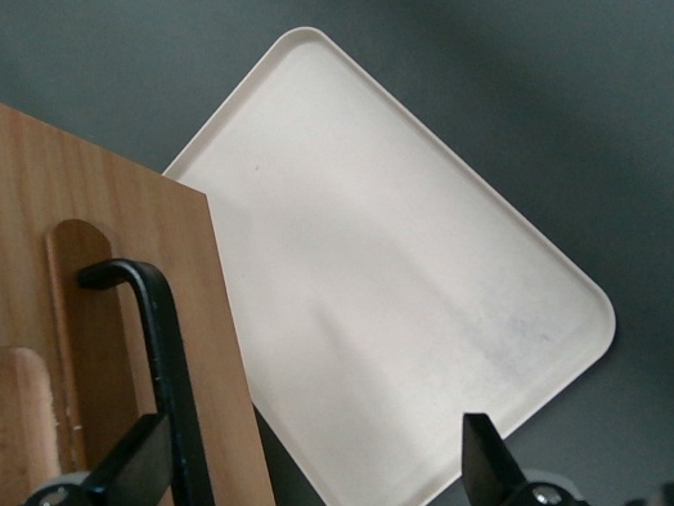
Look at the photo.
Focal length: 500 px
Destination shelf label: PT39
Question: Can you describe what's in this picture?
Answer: An empty off-white tray with rounded corners lies at an angle on a dark grey-green surface. On the left is a wooden object with a black handle, and dark gripper parts show along the bottom edge.

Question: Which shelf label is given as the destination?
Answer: The destination shelf label is PT39.

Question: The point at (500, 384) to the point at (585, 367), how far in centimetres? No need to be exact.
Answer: 6 cm

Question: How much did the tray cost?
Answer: I can't tell the tray's price from this photo.

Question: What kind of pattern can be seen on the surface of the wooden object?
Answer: It has a streaky wood grain pattern.

